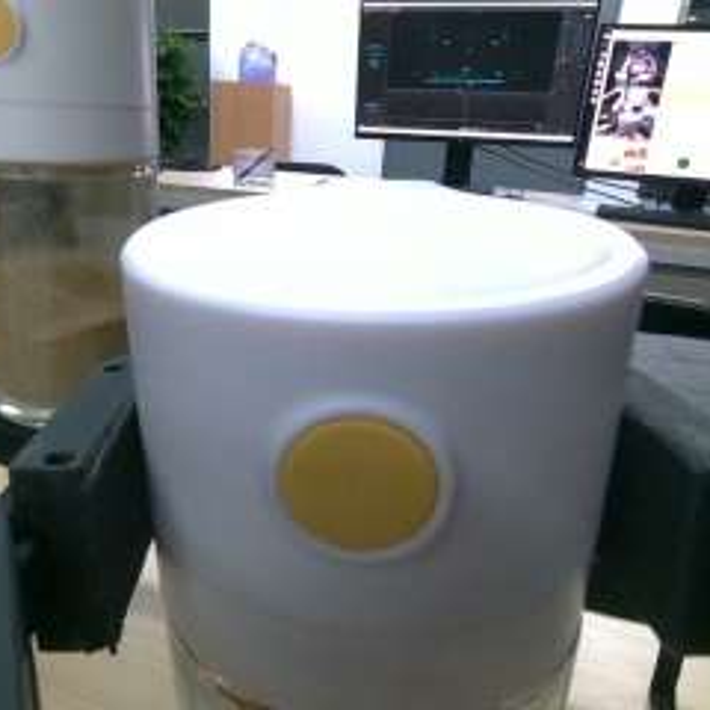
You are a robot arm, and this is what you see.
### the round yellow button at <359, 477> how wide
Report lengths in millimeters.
About 15 mm

